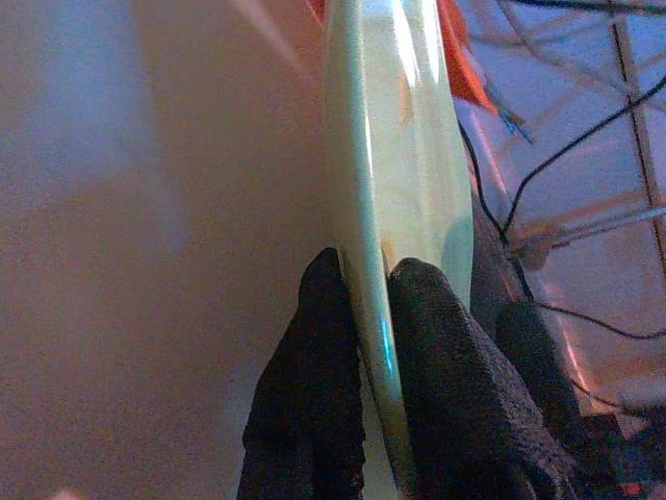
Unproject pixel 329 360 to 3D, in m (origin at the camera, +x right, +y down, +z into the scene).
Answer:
(-0.001, 0.016, 0.063)

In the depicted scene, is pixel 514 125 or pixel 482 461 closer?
pixel 482 461

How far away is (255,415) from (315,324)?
0.054ft

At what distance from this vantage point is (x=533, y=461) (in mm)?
53

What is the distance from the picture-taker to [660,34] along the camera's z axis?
42.3 centimetres

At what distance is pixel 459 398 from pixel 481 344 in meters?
0.01

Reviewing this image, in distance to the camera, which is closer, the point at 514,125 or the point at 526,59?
the point at 514,125

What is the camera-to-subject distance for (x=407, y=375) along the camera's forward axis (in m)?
0.07

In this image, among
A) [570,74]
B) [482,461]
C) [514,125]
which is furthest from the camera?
[570,74]

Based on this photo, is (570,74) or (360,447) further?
(570,74)

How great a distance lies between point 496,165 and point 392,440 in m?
0.56

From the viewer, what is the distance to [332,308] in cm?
7.0

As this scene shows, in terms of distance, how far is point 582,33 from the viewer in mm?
449

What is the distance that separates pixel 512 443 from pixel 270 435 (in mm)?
33

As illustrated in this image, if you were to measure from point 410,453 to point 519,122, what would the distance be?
0.35 m

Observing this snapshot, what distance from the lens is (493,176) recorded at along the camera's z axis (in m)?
0.56

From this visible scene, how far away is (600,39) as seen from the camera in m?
0.45

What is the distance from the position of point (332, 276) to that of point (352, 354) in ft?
0.05

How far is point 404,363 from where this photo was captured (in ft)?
0.22

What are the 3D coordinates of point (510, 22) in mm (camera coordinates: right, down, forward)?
(193, -258, 457)

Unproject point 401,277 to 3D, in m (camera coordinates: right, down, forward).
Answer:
(0.012, 0.004, 0.076)

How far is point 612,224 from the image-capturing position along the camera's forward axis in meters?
0.53

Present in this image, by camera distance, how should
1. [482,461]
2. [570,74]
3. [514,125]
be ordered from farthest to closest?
[570,74] → [514,125] → [482,461]
